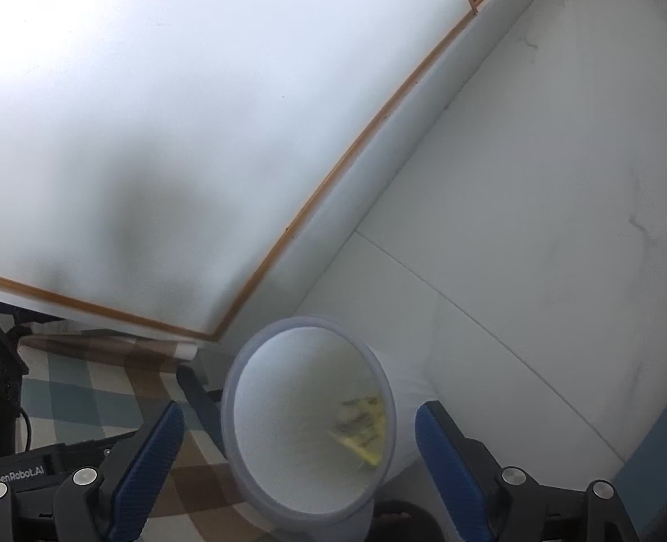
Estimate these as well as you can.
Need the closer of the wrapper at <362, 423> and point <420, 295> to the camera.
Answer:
The wrapper at <362, 423>.
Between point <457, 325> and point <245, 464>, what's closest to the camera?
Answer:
Point <245, 464>.
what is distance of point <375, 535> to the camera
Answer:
35.6 centimetres.
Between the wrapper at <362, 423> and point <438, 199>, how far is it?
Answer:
36.6 centimetres.
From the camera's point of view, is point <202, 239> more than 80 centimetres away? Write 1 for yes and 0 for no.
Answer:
0
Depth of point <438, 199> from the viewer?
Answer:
54.6 centimetres.
